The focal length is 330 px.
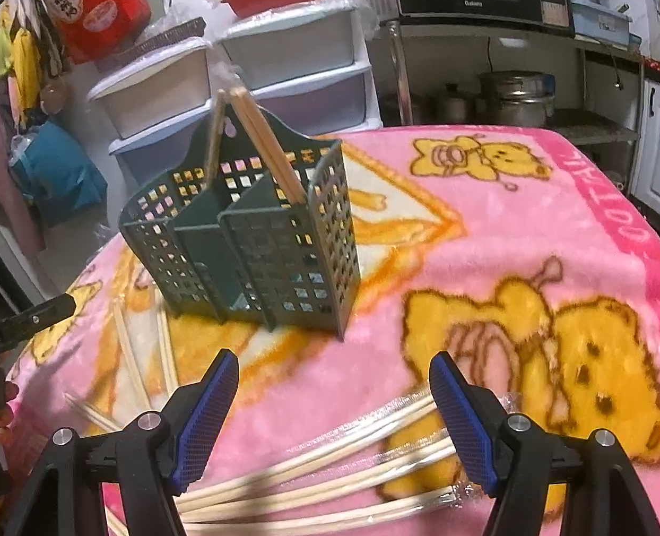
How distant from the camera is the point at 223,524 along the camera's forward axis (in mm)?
134

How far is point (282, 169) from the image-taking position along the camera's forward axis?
144 millimetres

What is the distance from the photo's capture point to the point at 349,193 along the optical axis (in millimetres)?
403

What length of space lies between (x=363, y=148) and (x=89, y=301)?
1.599ft

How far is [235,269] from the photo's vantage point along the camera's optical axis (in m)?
0.222

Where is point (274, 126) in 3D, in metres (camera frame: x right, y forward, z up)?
(-0.040, 0.219, 0.103)

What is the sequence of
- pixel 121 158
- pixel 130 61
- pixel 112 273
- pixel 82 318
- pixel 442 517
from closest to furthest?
pixel 442 517 < pixel 82 318 < pixel 112 273 < pixel 130 61 < pixel 121 158

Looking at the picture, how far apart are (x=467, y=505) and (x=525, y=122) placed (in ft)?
3.282

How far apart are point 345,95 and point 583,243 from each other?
0.658m

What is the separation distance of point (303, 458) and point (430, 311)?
0.139 meters

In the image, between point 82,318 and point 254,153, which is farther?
point 82,318

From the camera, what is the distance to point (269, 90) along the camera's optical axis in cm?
65.1

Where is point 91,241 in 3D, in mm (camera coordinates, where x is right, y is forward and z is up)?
(-936, 1026, 110)

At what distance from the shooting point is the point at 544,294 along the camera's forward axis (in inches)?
8.60

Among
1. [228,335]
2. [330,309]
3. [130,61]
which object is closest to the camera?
[330,309]

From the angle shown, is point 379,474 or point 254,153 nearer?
point 379,474

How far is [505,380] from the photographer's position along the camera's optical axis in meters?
0.176

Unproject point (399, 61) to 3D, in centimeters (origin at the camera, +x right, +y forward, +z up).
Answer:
(15.7, 62.7, 47.5)

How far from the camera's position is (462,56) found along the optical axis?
959mm

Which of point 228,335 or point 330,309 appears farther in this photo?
point 228,335

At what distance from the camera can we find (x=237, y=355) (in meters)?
0.240

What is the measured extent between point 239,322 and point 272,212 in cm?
12.5

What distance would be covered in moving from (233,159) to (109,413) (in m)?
0.240
